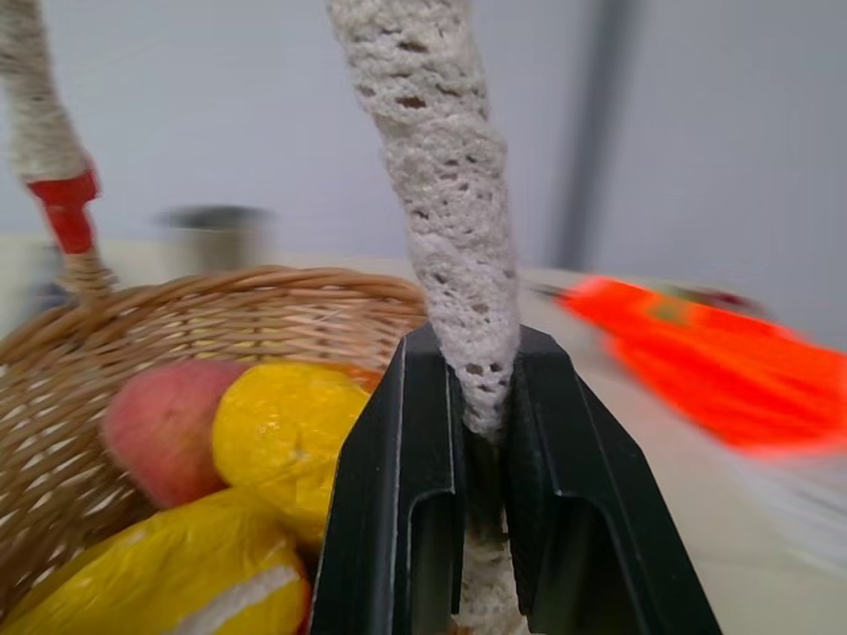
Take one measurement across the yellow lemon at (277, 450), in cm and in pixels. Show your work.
Actual span ≈ 4.8 cm
Edges: (261, 499), (306, 364)
Span in pixels = √((306 - 261)² + (499 - 364)²) = 142 px
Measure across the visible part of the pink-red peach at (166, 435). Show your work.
Actual span ≈ 5.6 cm
Edges: (154, 502), (180, 361)
Span in pixels = √((180 - 154)² + (502 - 361)²) = 143 px
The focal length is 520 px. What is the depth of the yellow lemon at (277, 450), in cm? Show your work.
Distance from the camera = focal length × actual span / span in pixels = 520 × 4.8 / 142 = 17.6 cm
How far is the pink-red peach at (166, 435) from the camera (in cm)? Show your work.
Distance from the camera = focal length × actual span / span in pixels = 520 × 5.6 / 143 = 20.4 cm
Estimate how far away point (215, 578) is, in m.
0.154
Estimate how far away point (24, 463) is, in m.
0.198
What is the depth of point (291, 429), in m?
0.165
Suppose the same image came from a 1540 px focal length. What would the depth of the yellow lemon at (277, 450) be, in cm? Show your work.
Distance from the camera = focal length × actual span / span in pixels = 1540 × 4.8 / 142 = 52.1 cm
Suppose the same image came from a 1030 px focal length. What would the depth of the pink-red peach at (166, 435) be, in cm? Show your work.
Distance from the camera = focal length × actual span / span in pixels = 1030 × 5.6 / 143 = 40.3 cm
